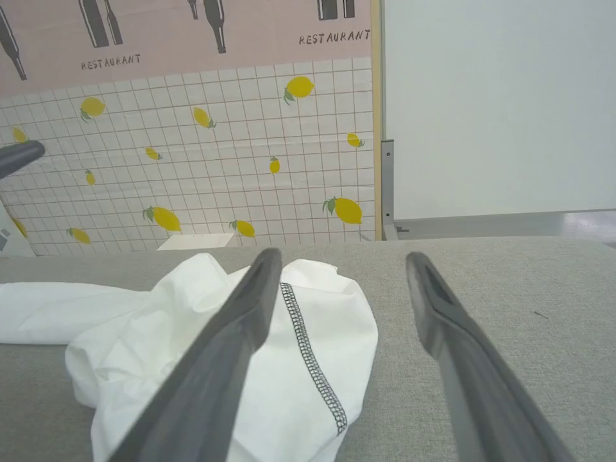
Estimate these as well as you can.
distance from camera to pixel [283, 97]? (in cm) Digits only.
84.4
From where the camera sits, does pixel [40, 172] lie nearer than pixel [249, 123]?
no
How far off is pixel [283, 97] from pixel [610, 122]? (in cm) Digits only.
99.7
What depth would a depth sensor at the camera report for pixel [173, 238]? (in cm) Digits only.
108.5
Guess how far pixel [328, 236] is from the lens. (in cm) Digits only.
101.3
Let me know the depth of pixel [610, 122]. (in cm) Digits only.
88.3
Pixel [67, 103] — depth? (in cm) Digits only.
93.7
